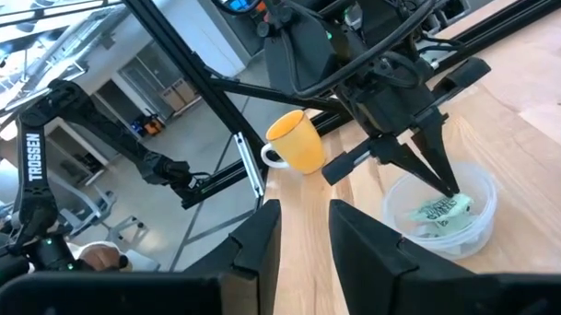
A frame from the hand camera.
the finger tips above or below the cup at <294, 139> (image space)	Below.
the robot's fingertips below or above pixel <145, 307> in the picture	Above.
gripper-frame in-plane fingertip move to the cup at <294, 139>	2.4 centimeters right, 9.4 centimeters down.
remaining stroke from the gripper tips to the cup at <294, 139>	40.8 centimeters.
